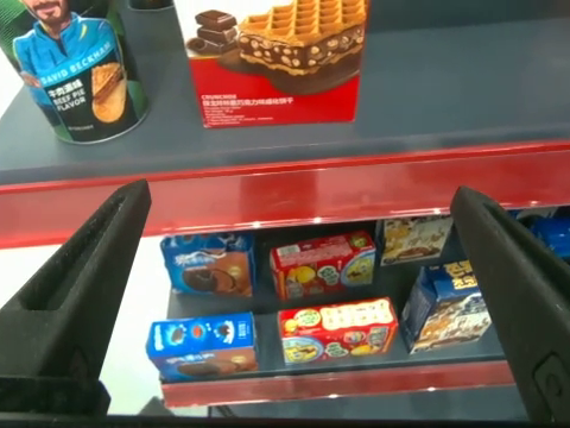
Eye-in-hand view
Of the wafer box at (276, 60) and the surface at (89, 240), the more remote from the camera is the wafer box at (276, 60).
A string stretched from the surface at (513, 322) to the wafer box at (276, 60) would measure 172 mm.
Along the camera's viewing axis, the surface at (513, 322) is 96 mm out.
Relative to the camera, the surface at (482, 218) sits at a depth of 111 mm.
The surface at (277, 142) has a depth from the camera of 236 mm.
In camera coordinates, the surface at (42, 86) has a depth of 212 mm.
